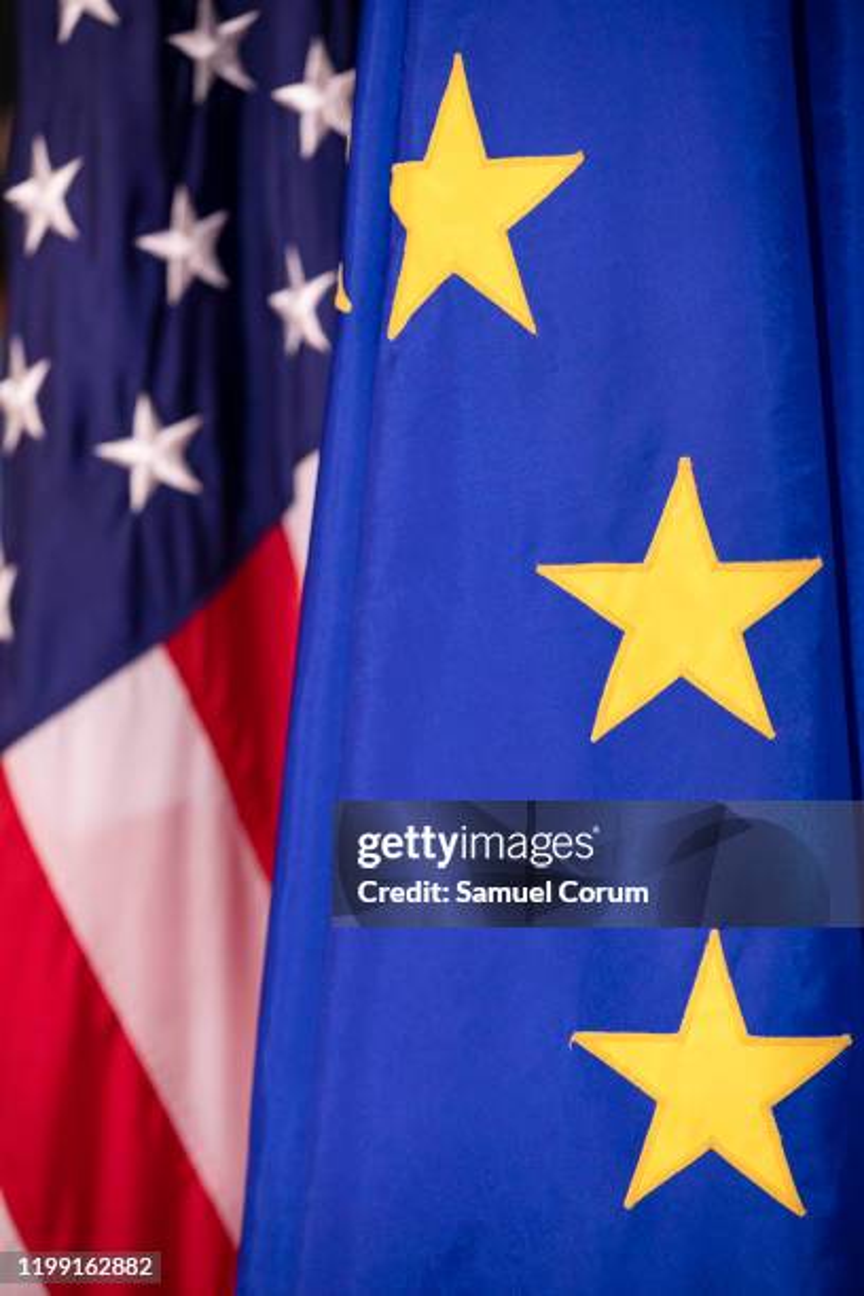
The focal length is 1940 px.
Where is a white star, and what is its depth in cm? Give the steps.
Location: (318, 98)
Endpoints: (310, 155), (320, 41)
Span in pixels = sqrt((320 - 310)**2 + (155 - 41)**2) = 114 px
True span ~ 5.7 cm
Depth = focal length * true span / span in pixels = 1940 * 5.7 / 114 = 97.0 cm
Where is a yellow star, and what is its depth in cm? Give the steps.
Location: (682, 613)
Endpoints: (600, 738), (689, 460)
Span in pixels = sqrt((689 - 600)**2 + (738 - 460)**2) = 292 px
True span ~ 12.1 cm
Depth = focal length * true span / span in pixels = 1940 * 12.1 / 292 = 80.4 cm
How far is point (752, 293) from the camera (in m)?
0.805
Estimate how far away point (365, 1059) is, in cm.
81.4
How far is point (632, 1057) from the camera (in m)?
0.803
